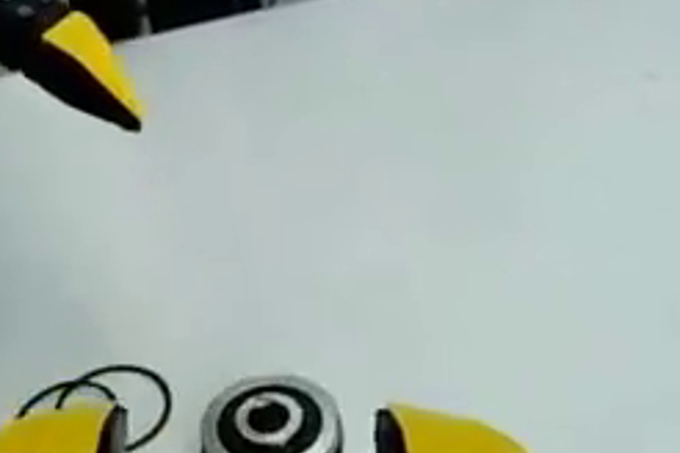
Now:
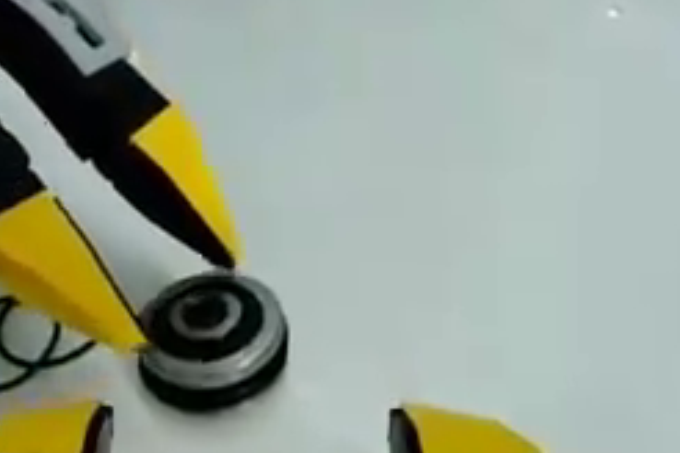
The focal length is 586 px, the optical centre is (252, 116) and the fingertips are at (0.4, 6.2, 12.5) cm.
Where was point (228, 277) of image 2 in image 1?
[286, 381]
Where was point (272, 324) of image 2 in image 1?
[329, 426]
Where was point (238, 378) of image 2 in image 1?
out of view
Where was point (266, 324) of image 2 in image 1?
[324, 427]
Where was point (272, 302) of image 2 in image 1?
[326, 401]
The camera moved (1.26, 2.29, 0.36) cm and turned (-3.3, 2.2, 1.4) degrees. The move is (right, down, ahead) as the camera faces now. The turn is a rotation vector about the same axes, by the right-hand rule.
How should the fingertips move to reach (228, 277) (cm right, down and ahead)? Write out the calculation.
In image 1: (286, 381)
Lens distortion: too large to triangulate
Estimated depth ≈ 17.1 cm
Right of the camera = (x - centre x) * depth / focal length = (228 - 252) * 17.1 / 586 = -0.7 cm
Down from the camera = (y - centre y) * depth / focal length = (277 - 116) * 17.1 / 586 = 4.7 cm
Offset = (right, down, depth) - fingertips = (-0.7, 4.7, 17.1) - (0.4, 6.2, 12.5) = (-1.1, -1.5, 4.6) cm
Between the fingers? no
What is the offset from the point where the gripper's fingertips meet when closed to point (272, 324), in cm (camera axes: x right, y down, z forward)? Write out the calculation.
In image 1: (329, 426)
Lens distortion: too large to triangulate
Estimated depth ≈ 15.1 cm
Right of the camera ≈ 0.5 cm
Down from the camera ≈ 5.6 cm
Offset = (right, down, depth) - fingertips = (0.5, 5.6, 15.1) - (0.4, 6.2, 12.5) = (0.1, -0.6, 2.6) cm
Between the fingers? no
